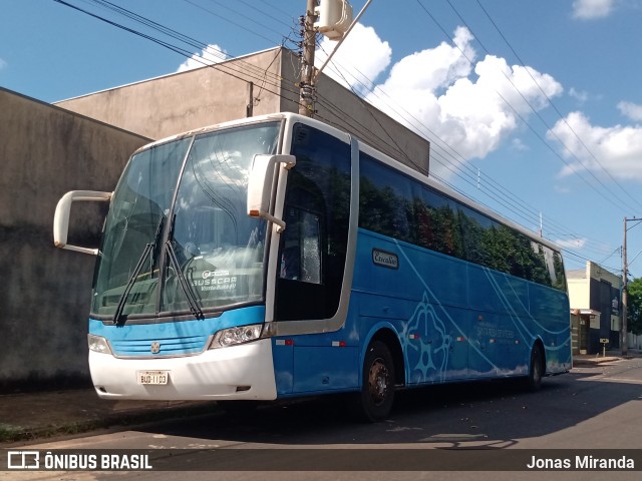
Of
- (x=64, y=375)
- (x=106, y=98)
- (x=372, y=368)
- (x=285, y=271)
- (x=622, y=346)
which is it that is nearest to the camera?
(x=285, y=271)

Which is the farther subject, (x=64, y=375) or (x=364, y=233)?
(x=64, y=375)

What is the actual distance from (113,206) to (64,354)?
14.0 ft

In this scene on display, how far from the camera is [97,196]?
8.64 meters

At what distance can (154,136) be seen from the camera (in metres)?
22.2

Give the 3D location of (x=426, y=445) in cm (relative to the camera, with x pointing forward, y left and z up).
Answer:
(761, -123, -239)

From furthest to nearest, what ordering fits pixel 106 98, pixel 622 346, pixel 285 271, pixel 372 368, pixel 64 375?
1. pixel 622 346
2. pixel 106 98
3. pixel 64 375
4. pixel 372 368
5. pixel 285 271

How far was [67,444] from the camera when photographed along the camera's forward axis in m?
7.39

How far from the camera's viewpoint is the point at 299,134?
7.76m

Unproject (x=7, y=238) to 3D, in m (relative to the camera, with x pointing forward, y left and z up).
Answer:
(10.59, 5.07, 0.02)

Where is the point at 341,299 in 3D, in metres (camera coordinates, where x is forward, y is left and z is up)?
(8.11, -0.25, -0.73)

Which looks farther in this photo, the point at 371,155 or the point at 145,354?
the point at 371,155

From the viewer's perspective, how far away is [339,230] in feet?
27.1

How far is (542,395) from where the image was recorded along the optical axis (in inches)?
592

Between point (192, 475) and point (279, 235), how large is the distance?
262 centimetres

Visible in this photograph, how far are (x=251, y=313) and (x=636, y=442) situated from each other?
5444mm

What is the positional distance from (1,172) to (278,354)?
6.36 metres

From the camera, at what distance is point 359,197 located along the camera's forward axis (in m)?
8.86

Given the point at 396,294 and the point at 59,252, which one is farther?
the point at 59,252

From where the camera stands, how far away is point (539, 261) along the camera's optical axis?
16781 millimetres

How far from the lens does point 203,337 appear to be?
6945mm

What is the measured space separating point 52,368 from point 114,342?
14.3 ft

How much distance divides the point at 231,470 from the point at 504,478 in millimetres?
2539
